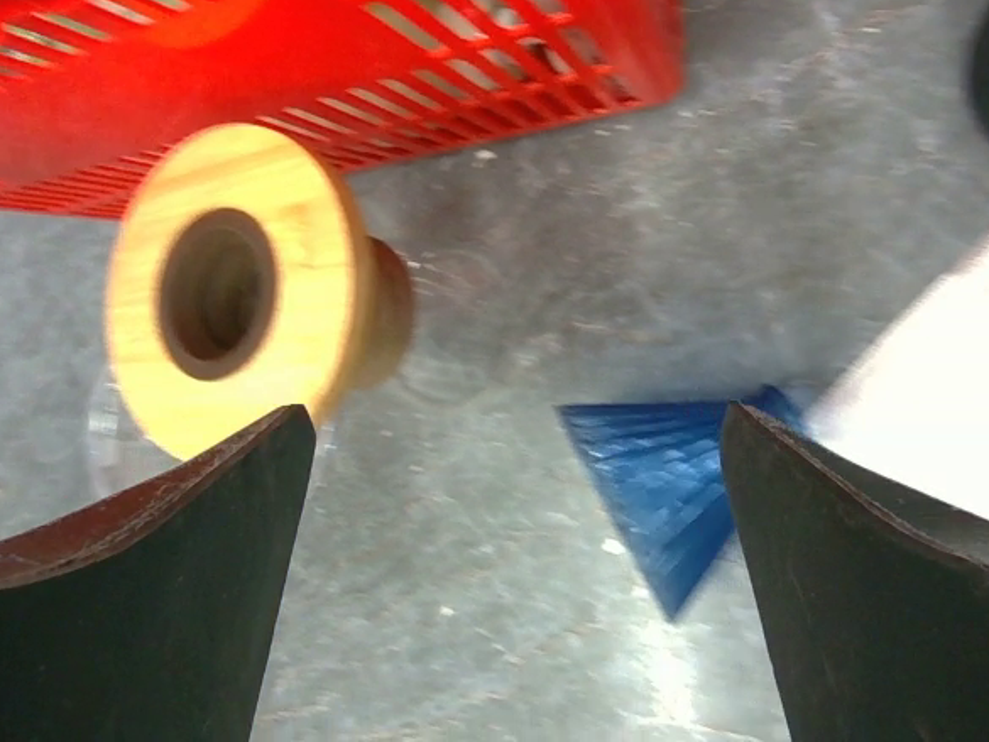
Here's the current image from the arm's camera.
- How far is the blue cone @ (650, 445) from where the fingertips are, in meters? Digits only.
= 0.133
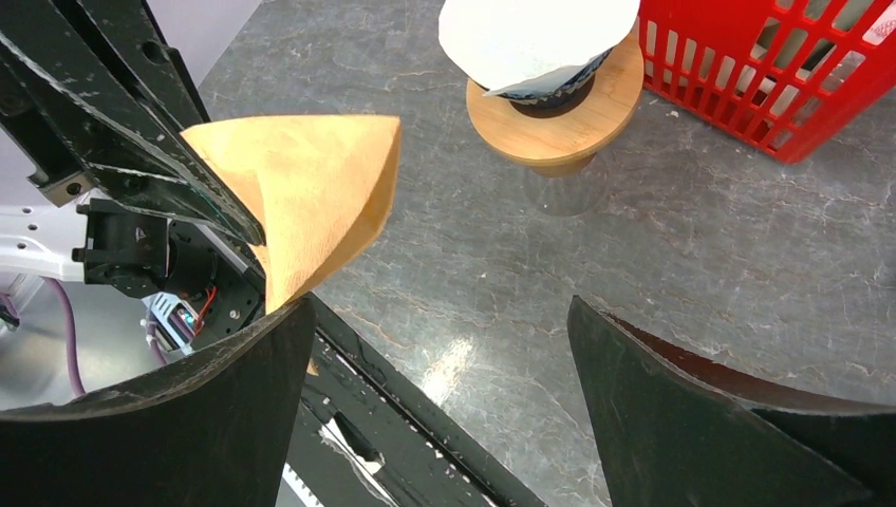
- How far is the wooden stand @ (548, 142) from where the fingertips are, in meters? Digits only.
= 0.189
